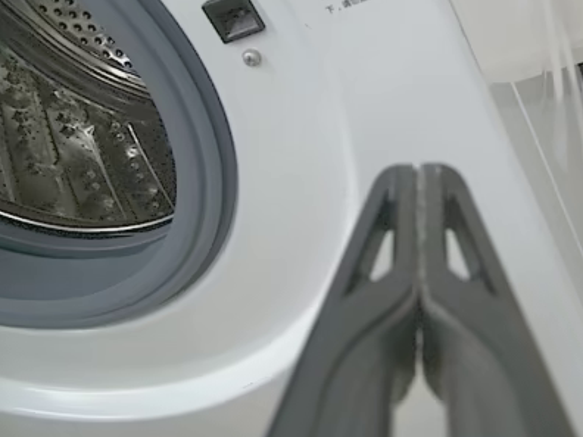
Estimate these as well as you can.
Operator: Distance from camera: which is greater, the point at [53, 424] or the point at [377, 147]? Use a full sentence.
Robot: Of the point at [53, 424] and the point at [377, 147], the more distant from the viewpoint is the point at [53, 424].
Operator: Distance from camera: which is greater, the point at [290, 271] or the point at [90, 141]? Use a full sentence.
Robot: Of the point at [290, 271] and the point at [90, 141], the more distant from the viewpoint is the point at [90, 141].
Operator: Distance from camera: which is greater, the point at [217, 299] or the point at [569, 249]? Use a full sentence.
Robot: Of the point at [217, 299] and the point at [569, 249], the more distant from the viewpoint is the point at [217, 299].
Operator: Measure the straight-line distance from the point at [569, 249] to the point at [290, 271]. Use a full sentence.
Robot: The Euclidean distance from the point at [569, 249] to the point at [290, 271] measures 16.4 centimetres.
